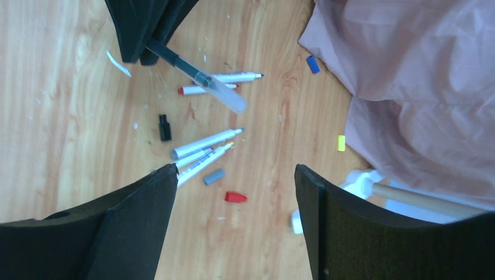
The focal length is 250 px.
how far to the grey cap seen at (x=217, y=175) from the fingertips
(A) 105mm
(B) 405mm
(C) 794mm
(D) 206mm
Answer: (D)
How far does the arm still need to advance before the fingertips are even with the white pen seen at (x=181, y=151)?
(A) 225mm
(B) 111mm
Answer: (B)
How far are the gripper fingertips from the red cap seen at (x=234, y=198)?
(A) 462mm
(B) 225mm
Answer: (B)
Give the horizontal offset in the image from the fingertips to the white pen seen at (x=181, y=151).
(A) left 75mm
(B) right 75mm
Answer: (A)
